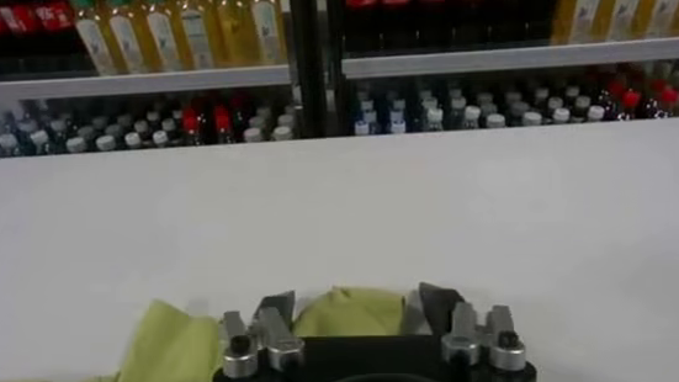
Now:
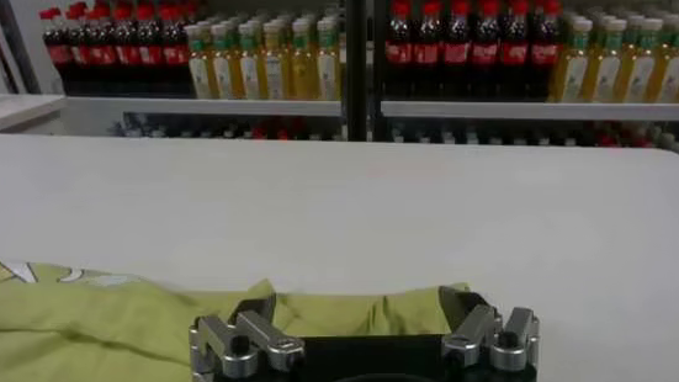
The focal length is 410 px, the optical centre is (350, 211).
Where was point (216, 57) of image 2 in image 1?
[113, 15]
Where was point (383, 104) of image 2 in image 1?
[345, 63]
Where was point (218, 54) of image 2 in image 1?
[115, 12]
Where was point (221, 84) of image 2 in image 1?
[127, 53]
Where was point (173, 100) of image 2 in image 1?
[68, 80]
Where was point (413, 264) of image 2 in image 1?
out of view
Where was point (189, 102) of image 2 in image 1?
[91, 81]
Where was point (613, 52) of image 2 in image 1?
out of view
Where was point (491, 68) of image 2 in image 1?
[480, 3]
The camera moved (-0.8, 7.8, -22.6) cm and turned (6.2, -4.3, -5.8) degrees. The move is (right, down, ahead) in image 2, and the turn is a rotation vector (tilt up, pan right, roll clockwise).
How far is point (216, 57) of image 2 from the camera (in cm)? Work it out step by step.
Same point in image 1: (113, 15)
Lens distortion: small
Without the rotation = (113, 15) rotated by (-6.2, 4.3, 5.8) degrees = (179, 54)
Shift in x = 179 - 216 = -37 px
Pixels from centre = 179 - 350 = -171 px
Depth = (focal length * move right - pixels from centre * move ahead) / shift = (410 * (-0.8) - (-171) * (-22.6)) / (-37) = (-328 - 3864.6) / (-37) = -4192.6 / (-37) = 113.3 cm
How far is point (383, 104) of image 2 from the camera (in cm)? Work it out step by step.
Same point in image 1: (345, 63)
Lens distortion: small
Without the rotation = (345, 63) rotated by (-6.2, 4.3, 5.8) degrees = (388, 113)
Shift in y = 113 - 104 = 9 px, too small to triangulate
Depth: about 108.4 cm
